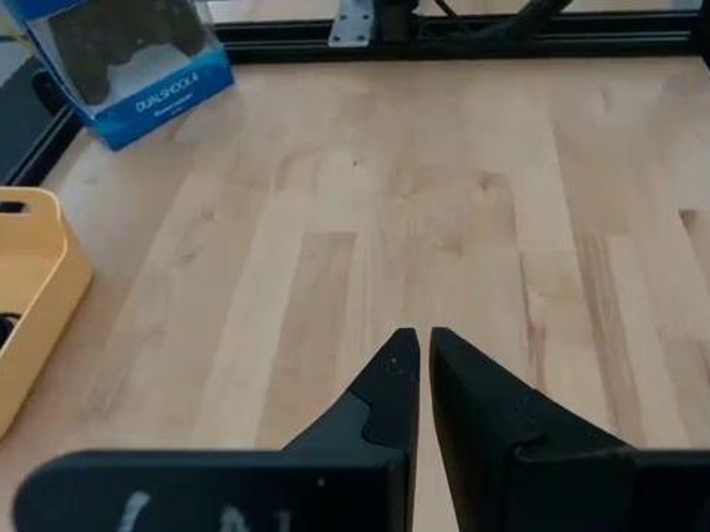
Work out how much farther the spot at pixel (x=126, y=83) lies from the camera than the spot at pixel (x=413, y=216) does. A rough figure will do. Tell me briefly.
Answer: That's about 89 millimeters.
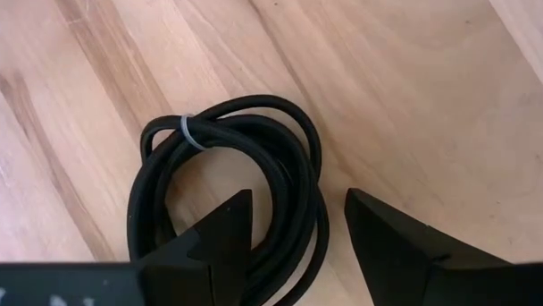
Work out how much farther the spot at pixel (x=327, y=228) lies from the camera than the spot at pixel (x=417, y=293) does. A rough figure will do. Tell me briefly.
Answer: That's about 42 millimeters.
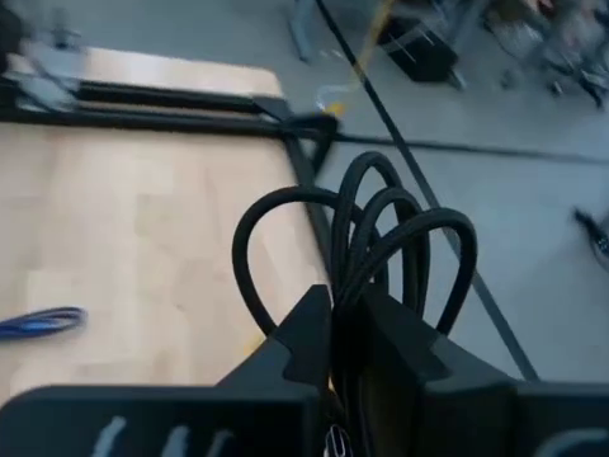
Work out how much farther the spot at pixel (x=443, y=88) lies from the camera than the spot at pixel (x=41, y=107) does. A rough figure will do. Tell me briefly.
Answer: That's about 2394 millimeters.
